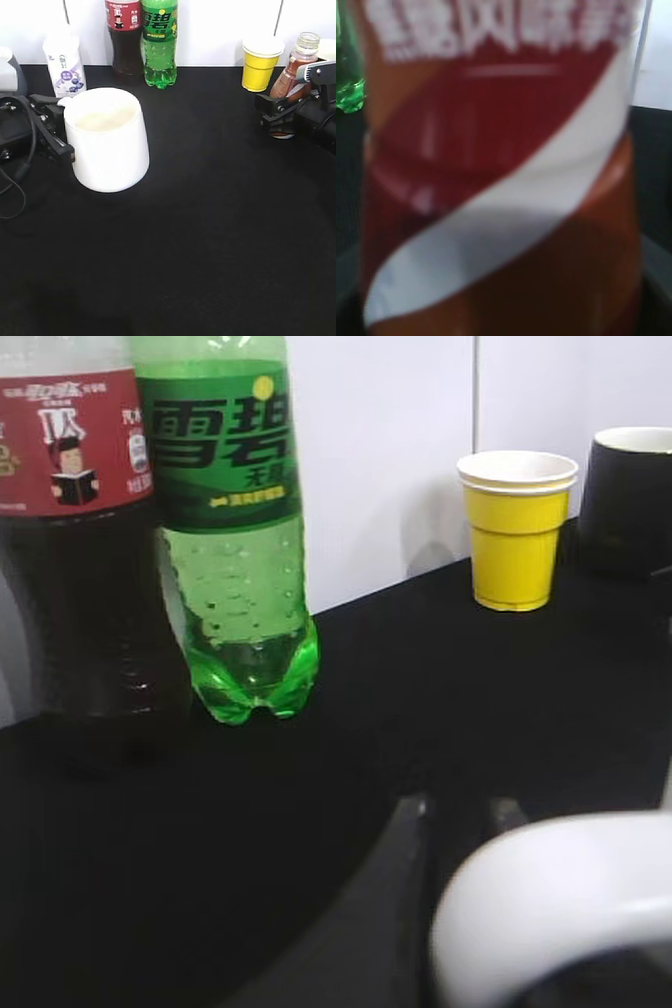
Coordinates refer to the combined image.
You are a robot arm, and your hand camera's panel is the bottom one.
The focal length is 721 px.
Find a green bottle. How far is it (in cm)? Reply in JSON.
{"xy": [222, 520], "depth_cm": 28.7}
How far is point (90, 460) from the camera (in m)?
0.25
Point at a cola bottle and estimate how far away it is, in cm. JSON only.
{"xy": [62, 534], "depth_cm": 25.3}
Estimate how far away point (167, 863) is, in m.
0.25
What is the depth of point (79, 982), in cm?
21.2
